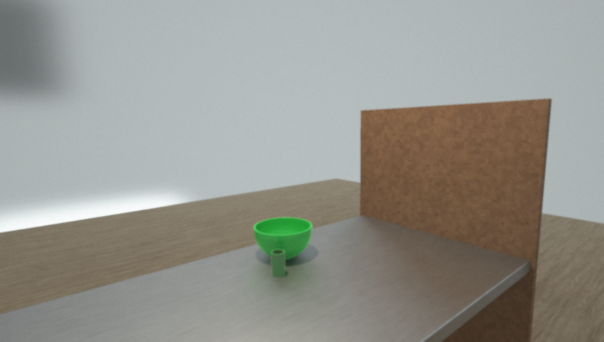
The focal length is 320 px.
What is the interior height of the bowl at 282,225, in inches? 3.0 inches
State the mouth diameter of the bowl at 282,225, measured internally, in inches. 5.6 inches
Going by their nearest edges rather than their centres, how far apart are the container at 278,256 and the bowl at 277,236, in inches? 0.8 inches
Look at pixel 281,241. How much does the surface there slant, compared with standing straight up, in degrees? 4 deg
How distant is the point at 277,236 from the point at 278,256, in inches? 2.3 inches
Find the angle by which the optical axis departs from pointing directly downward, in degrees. 82 deg
